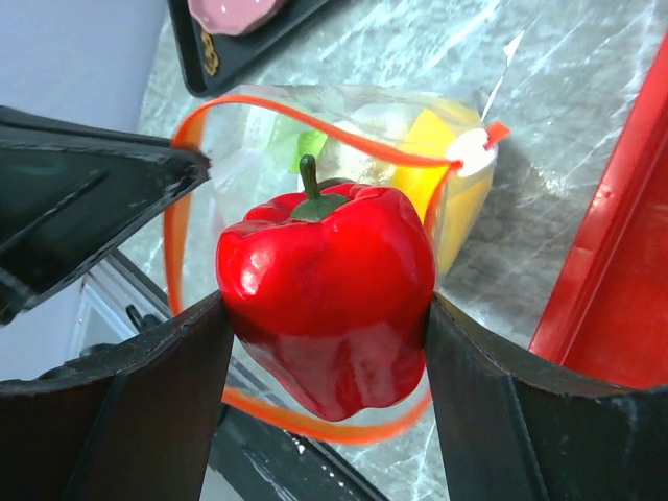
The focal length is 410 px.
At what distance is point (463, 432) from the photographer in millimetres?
91

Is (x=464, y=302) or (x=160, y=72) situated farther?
(x=160, y=72)

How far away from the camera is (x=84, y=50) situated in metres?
0.564

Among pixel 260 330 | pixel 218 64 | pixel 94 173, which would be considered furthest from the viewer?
pixel 218 64

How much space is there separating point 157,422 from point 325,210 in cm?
7.6

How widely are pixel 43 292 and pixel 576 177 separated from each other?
0.337 m

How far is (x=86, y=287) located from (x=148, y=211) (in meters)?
0.666

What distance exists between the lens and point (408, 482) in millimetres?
385

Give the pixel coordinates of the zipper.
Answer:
[174,239]

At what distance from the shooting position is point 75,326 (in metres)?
0.734

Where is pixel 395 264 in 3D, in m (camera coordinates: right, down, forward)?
(0.016, 0.005, 0.122)

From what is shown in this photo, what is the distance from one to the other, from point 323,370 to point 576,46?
1.038 feet

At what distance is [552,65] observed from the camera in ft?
1.035

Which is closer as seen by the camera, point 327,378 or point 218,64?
point 327,378

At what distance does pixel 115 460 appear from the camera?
0.227ft

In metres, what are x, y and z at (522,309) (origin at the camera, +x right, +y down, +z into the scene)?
(0.145, 0.049, 0.329)

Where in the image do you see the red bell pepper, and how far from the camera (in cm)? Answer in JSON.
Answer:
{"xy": [323, 282], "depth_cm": 12.1}

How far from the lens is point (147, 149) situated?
0.155 m

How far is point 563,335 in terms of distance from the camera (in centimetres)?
25.1
